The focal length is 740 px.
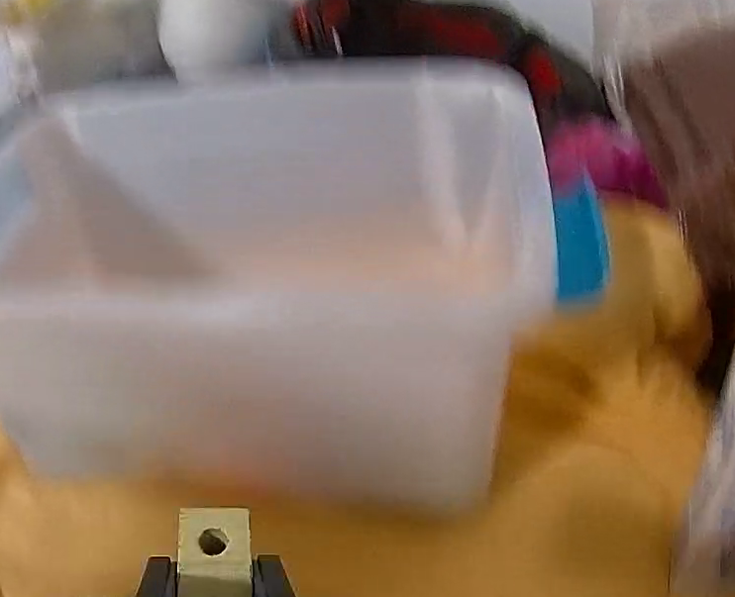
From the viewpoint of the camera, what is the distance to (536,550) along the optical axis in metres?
0.30

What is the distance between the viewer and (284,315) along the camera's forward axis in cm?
22.6

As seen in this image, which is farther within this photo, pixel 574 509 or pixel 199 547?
pixel 574 509

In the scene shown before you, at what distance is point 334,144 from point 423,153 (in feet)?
0.15

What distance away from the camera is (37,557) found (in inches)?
11.77

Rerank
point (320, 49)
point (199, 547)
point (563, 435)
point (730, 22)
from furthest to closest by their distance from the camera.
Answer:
1. point (320, 49)
2. point (730, 22)
3. point (563, 435)
4. point (199, 547)

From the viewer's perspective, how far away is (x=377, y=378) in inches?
10.12

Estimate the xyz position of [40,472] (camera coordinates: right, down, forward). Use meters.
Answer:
(-0.167, 0.088, 0.344)

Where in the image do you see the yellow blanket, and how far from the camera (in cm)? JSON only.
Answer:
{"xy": [566, 530], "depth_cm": 30.4}

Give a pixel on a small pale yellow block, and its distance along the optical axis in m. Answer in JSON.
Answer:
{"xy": [214, 567], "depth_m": 0.120}

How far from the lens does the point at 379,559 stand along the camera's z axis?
0.976ft

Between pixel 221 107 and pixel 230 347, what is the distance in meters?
0.17

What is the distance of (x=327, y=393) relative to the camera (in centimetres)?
26.7

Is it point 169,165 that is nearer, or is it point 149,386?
point 149,386

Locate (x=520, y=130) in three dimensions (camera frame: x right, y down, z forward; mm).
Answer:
(66, -72, 305)

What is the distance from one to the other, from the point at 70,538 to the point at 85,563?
0.064 feet

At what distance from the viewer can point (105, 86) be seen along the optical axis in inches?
22.77

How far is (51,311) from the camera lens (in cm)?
23.8

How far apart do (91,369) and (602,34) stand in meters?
0.47
